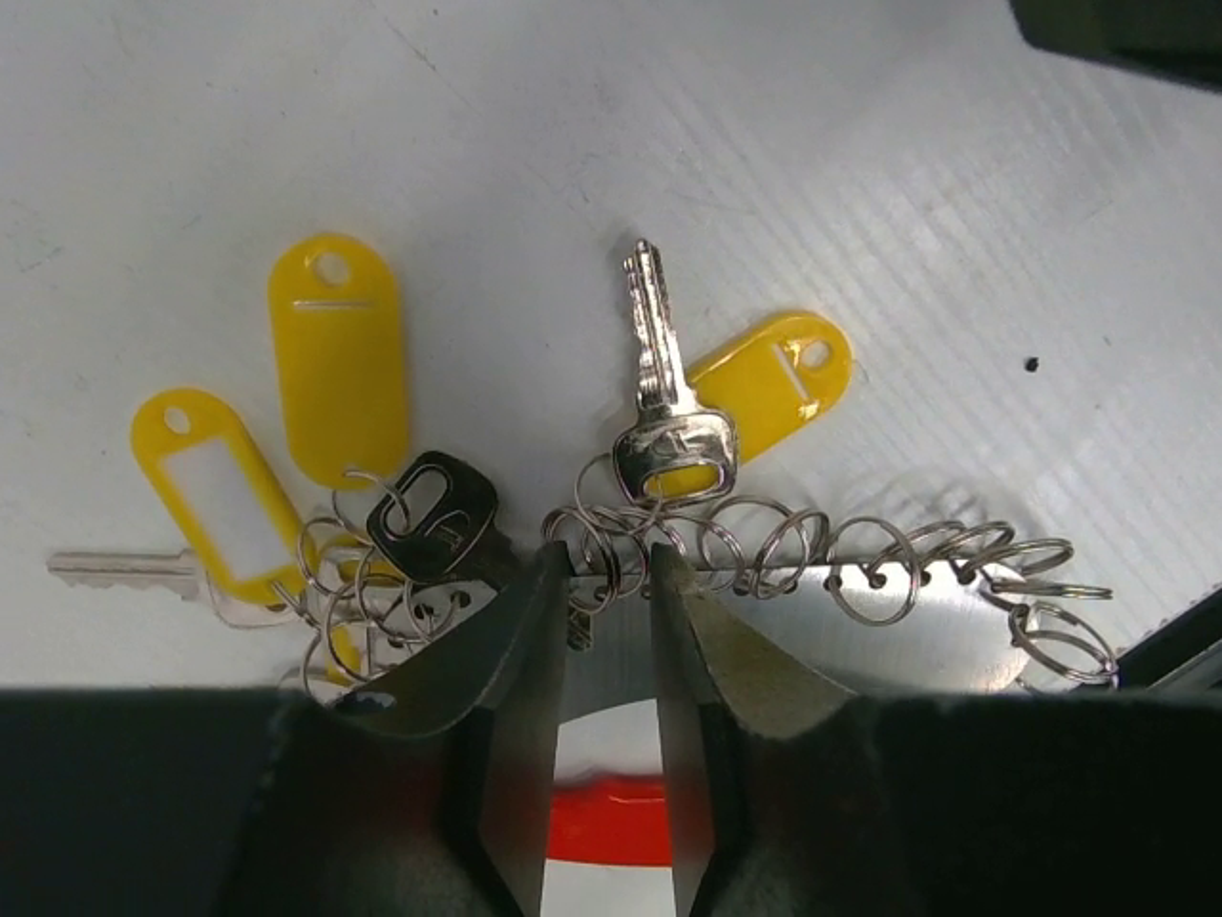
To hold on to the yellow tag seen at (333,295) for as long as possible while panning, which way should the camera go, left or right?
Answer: left
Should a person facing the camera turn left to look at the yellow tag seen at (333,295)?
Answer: no
